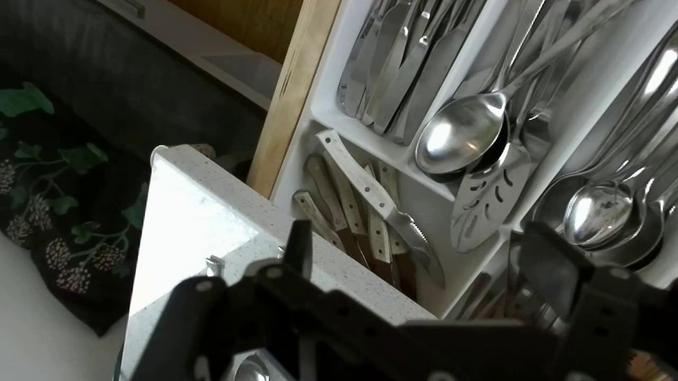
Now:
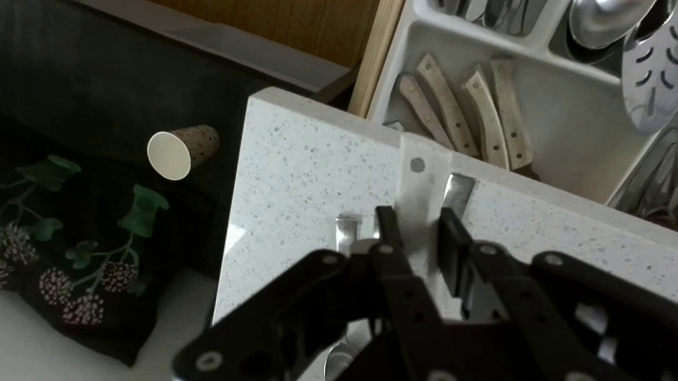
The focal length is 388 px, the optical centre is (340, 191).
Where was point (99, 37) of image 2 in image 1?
[141, 58]
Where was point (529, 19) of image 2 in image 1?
[409, 134]
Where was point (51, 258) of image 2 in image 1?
[61, 230]
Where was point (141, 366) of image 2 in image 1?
[108, 338]
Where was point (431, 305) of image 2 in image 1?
on the gripper
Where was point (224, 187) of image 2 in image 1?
hidden
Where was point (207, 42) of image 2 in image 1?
[233, 73]
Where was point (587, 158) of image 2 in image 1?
[449, 260]
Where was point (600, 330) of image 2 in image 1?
on the gripper
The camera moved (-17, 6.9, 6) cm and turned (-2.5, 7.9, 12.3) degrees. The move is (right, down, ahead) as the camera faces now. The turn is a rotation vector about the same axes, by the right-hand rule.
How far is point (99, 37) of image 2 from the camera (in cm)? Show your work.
Match in image 1: (141, 58)
Lens distortion: small
Without the rotation = (141, 58) rotated by (2.5, -7.9, -12.3) degrees = (35, 82)
Parallax in x = 35 - 99 = -64 px
Pixels from centre = 35 - 340 = -305 px
Depth = (focal length * move right - pixels from centre * move ahead) / parallax = (388 * (-17) - (-305) * 6) / (-64) = (-6596 - (-1830)) / (-64) = -4766 / (-64) = 74.5 cm
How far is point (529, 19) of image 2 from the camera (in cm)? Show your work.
Match in image 1: (409, 134)
Lens distortion: small
Without the rotation = (409, 134) rotated by (2.5, -7.9, -12.3) degrees = (340, 110)
Parallax in x = 340 - 529 = -189 px
Pixels from centre = 340 - 340 = 0 px
Depth = (focal length * move right - pixels from centre * move ahead) / parallax = (388 * (-17) - 0 * 6) / (-189) = (-6596 - 0) / (-189) = -6596 / (-189) = 34.9 cm
